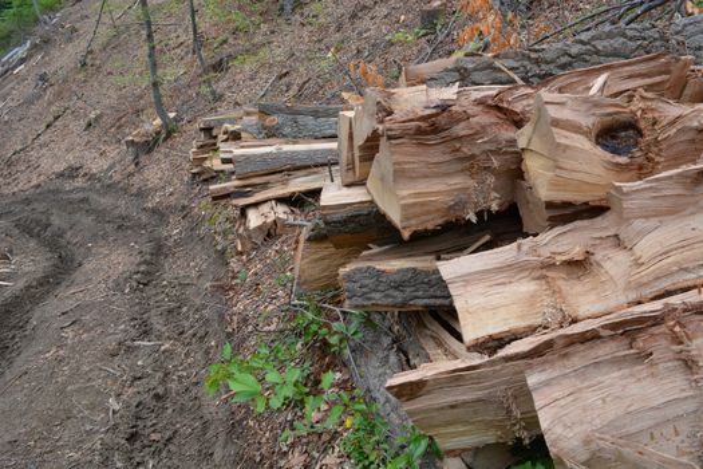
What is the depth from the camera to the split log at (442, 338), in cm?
317.4
